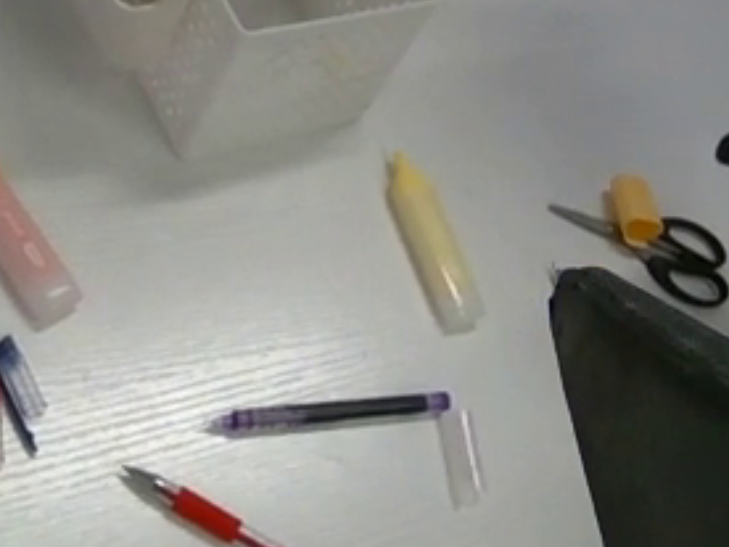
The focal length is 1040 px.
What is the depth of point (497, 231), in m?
0.570
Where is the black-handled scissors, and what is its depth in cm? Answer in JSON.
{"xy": [685, 257], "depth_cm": 60.5}
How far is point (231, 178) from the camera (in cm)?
52.5
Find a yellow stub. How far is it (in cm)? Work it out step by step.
Pixel: (632, 196)
Edges: (625, 175), (645, 244)
Span in the image = sqrt((645 - 625)^2 + (244 - 175)^2) = 72 px
Actual span: about 4.2 cm
Depth = focal length * actual span / span in the image = 1040 * 4.2 / 72 = 60.7 cm
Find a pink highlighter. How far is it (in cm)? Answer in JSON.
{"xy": [33, 270], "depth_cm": 44.5}
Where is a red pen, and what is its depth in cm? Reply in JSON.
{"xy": [186, 503], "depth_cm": 41.5}
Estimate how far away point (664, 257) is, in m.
0.600
